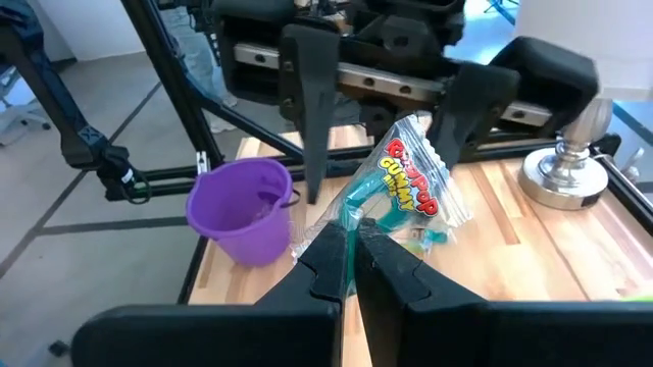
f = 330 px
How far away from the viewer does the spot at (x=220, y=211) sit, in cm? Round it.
approximately 57 centimeters
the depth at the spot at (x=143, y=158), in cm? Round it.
approximately 252 centimeters
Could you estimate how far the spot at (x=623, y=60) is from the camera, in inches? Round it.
approximately 13 inches
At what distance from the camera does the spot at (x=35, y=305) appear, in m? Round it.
approximately 1.63 meters
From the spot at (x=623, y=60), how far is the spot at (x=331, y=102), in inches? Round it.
approximately 15 inches
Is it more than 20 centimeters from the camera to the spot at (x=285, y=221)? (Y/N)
Y
